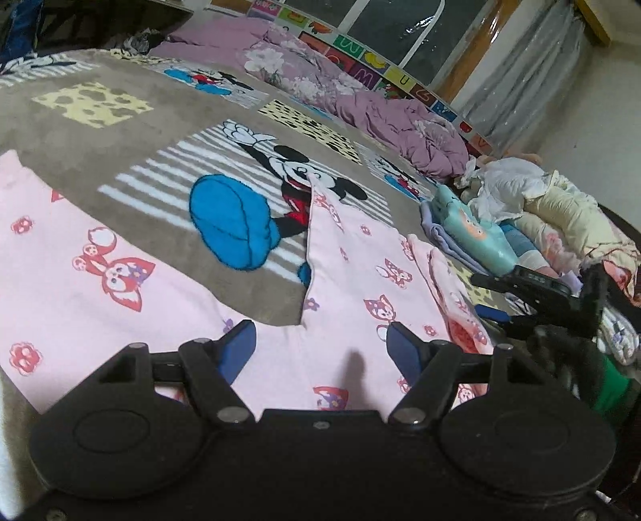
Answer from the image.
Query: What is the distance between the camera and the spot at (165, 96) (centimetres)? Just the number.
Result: 37.6
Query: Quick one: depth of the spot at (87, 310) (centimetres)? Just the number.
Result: 10.3
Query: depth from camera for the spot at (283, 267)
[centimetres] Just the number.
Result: 21.2
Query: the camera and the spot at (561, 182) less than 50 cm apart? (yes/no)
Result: no
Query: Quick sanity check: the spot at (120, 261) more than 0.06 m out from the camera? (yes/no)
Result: yes
